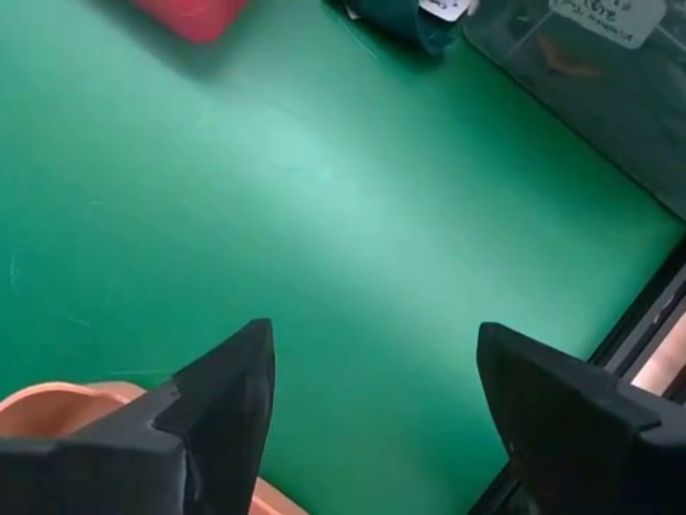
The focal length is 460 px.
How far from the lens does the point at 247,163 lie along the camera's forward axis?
30.1 cm

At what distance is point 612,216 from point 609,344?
0.283 feet

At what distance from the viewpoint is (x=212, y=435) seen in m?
0.066

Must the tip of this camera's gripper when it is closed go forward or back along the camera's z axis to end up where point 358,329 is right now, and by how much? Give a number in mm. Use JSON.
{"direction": "forward", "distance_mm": 191}

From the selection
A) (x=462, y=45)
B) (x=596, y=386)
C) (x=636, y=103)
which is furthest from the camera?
(x=462, y=45)

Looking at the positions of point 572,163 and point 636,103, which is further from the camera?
point 572,163

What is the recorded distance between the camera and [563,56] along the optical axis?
26.4 cm

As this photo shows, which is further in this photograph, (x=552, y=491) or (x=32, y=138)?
(x=32, y=138)

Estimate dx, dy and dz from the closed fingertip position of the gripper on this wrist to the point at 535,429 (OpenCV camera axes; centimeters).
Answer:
(2.5, 1.1, -2.8)

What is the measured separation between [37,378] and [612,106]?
38.3cm

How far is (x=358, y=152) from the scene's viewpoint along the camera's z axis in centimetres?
30.7

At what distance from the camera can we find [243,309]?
0.969 ft

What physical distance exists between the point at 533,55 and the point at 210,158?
210 mm

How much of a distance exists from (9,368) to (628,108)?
0.400m

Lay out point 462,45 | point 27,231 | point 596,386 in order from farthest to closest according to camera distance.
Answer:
1. point 462,45
2. point 27,231
3. point 596,386

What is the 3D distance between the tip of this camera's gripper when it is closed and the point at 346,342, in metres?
0.194

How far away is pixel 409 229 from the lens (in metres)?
0.307

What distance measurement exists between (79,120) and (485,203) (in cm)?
27.1

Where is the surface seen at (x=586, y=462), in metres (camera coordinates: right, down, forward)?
(0.036, 0.030, 0.068)

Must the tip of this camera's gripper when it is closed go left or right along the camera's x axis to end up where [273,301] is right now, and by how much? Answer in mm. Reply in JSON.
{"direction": "left", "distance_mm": 53}

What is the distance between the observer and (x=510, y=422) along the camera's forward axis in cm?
9.0

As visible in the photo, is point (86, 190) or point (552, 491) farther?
point (86, 190)

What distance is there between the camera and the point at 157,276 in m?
0.292

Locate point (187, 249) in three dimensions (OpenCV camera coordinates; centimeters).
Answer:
(-9.9, -0.5, 29.5)

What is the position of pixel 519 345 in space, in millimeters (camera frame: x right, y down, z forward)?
(34, 17, 90)

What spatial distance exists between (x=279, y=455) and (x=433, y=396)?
0.106 metres

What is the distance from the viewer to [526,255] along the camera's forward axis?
0.313 m
